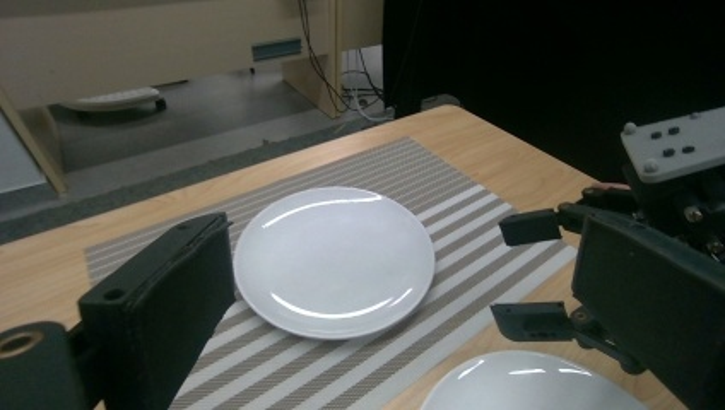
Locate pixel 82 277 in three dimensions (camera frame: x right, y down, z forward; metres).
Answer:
(-0.274, 0.071, 0.358)

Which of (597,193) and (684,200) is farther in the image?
(597,193)

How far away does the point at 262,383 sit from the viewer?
0.955 ft

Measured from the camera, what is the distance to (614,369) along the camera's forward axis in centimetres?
31.1

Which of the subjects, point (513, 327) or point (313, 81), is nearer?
point (513, 327)

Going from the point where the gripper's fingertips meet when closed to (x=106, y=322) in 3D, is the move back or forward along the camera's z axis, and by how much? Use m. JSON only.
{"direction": "back", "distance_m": 0.056}

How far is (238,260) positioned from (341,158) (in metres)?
0.232

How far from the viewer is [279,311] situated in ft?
1.076

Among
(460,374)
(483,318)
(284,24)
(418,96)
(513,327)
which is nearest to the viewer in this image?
(513,327)

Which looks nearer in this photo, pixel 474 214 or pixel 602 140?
pixel 474 214

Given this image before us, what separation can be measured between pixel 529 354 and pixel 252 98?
6.412 feet

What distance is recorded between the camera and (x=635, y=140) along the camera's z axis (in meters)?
0.189

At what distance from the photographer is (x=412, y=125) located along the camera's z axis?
24.45 inches

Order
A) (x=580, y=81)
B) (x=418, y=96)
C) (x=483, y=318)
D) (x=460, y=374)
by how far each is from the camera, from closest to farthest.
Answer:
1. (x=460, y=374)
2. (x=483, y=318)
3. (x=580, y=81)
4. (x=418, y=96)

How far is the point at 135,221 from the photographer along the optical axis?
421mm

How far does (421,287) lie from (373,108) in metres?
1.701

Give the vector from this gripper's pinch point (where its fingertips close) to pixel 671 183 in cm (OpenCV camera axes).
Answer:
(14.2, -1.8, 6.7)

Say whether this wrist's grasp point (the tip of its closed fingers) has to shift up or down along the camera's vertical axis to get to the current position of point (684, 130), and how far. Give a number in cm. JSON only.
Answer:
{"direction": "up", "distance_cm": 4.3}

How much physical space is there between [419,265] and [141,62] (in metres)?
1.308

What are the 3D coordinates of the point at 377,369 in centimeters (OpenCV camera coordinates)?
(1.1, 13.6, 30.4)

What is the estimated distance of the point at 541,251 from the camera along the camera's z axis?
41.5cm

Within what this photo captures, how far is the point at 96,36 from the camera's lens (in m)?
1.135

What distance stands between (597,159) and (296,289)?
1.191 metres

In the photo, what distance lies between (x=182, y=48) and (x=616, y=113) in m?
1.427

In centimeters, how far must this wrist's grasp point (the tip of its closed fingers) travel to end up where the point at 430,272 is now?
26.2

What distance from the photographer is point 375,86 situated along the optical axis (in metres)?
2.020

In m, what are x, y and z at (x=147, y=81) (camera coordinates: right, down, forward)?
(-0.758, -0.435, 1.294)
